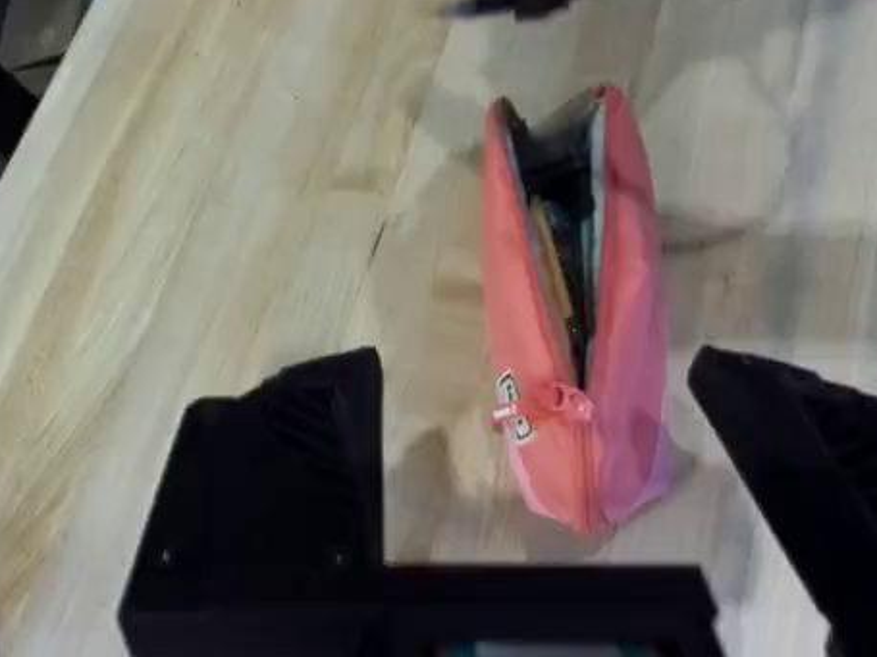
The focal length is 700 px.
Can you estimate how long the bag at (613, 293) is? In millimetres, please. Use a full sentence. The span of the bag at (613, 293) along its longest direction is 241 mm.
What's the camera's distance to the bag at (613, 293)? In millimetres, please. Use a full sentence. The range from the camera to the bag at (613, 293) is 331 mm.
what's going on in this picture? a pinkish zip pouch sits partly open on a light wooden surface, between the black jaws of a gripper.
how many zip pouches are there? just one
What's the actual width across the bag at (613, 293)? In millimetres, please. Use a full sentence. To fit around the bag at (613, 293), the fingers should spread 86 mm.
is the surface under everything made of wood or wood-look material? yes, it's a light surface with a visible wood grain.
